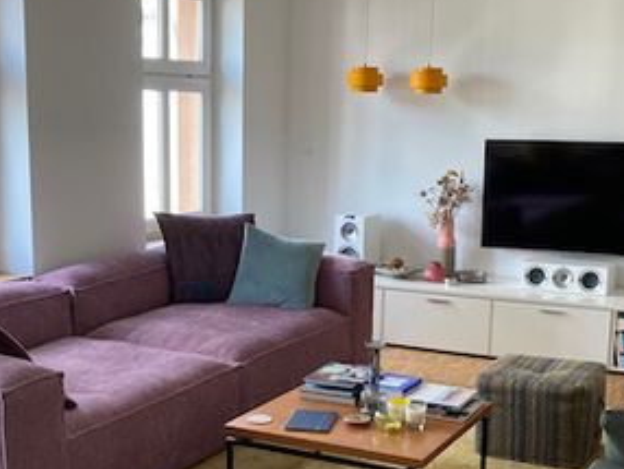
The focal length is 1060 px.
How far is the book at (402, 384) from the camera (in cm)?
435.5
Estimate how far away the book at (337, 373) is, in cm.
457.2
